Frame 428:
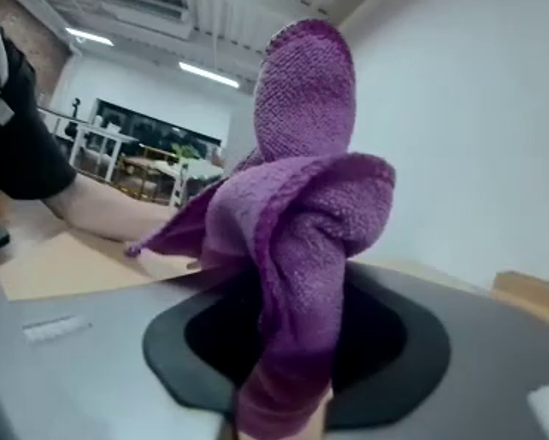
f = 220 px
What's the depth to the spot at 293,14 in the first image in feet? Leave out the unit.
5.8
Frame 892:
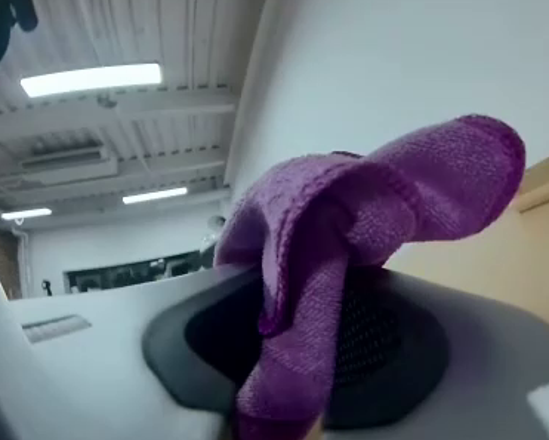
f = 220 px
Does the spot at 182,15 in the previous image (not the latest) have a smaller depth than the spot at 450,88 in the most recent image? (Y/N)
N.
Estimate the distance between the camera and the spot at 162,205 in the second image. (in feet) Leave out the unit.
14.8
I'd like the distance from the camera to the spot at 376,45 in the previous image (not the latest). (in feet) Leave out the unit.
3.8
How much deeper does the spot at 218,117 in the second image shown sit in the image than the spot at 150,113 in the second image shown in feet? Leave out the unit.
2.8
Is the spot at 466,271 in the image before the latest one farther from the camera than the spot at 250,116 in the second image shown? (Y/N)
N.
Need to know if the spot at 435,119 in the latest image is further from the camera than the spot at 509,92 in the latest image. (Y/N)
Y.
